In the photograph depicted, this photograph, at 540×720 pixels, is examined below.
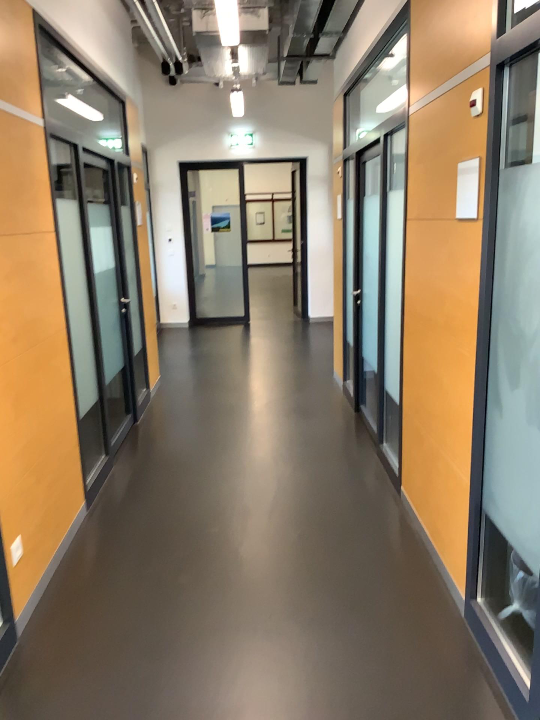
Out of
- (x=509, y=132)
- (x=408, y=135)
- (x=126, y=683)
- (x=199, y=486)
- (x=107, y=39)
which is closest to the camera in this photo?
(x=509, y=132)

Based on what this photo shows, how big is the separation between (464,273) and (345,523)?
155cm

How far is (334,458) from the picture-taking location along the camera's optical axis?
4.05 meters

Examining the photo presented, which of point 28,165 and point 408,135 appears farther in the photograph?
point 408,135

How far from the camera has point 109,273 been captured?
4500 millimetres

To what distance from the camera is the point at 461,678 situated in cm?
212

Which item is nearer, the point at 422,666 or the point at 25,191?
the point at 422,666

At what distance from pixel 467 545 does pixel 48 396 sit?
1.96m

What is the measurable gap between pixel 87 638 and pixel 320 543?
118 centimetres

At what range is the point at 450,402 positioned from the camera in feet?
8.12

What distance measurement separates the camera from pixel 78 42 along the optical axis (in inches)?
145

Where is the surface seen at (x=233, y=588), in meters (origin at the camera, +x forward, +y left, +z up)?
(2.67, 0.16, -1.05)

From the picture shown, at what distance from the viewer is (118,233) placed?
4715 mm

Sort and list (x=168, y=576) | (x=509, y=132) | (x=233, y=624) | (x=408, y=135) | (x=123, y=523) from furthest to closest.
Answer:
(x=123, y=523) > (x=408, y=135) > (x=168, y=576) > (x=233, y=624) > (x=509, y=132)

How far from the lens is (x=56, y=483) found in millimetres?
2924

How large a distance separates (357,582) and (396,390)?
3.81 feet

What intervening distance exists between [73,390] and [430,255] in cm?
196

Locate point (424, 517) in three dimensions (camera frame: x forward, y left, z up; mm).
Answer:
(2900, -753, -800)

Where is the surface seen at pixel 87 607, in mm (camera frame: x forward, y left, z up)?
(2568, 778, -1093)

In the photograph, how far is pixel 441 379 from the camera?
2568mm

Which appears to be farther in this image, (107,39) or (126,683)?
(107,39)

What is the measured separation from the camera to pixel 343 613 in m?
2.48

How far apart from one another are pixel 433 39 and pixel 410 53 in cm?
37
